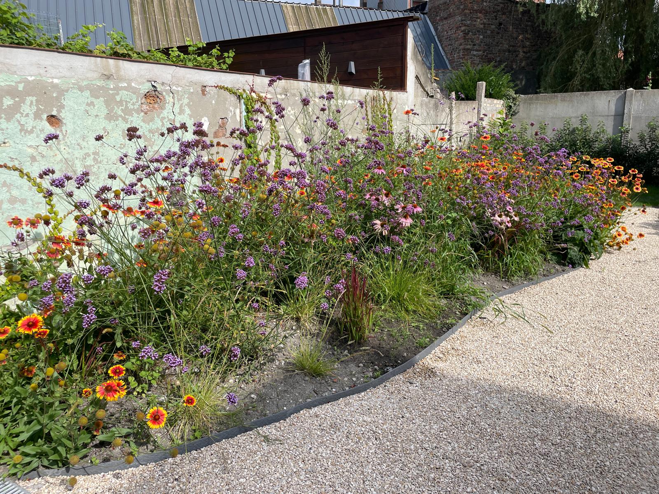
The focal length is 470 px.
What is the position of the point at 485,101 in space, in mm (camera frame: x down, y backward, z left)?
(-3247, -10500, -3467)

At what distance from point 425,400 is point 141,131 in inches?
120

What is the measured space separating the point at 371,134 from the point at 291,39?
192 inches

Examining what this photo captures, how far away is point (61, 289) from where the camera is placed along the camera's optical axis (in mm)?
2117

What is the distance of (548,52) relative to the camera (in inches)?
628

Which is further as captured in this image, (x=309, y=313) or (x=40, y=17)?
(x=40, y=17)

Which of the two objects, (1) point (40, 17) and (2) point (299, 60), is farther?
(1) point (40, 17)

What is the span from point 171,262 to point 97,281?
38 centimetres

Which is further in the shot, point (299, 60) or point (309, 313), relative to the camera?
point (299, 60)

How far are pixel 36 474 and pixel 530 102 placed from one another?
469 inches

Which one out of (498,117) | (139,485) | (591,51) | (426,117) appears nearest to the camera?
(139,485)

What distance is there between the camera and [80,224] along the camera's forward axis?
2.31m

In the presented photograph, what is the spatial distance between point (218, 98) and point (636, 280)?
450 cm

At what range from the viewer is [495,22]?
53.6ft

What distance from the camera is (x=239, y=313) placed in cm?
261

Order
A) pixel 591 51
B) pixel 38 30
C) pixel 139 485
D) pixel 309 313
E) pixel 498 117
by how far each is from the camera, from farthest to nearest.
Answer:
pixel 591 51 → pixel 498 117 → pixel 38 30 → pixel 309 313 → pixel 139 485

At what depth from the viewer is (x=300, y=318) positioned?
3191 mm

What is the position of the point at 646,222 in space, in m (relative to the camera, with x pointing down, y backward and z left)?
(-0.38, -7.23, -4.86)

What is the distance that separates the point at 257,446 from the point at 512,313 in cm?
247

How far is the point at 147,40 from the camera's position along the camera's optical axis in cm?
1334

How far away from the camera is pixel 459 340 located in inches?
134

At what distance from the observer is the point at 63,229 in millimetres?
3406

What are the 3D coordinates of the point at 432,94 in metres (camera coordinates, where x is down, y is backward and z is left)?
(-2.92, -9.02, -1.97)
